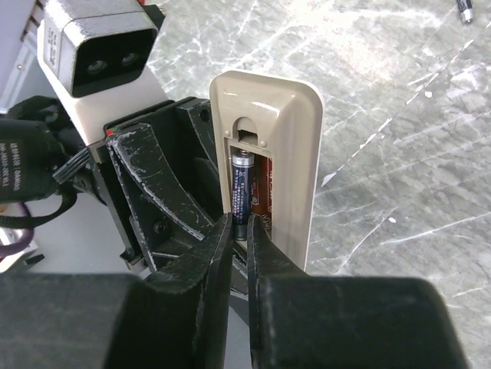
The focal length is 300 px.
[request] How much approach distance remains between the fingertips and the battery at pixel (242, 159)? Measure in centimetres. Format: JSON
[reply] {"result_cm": 1.0}
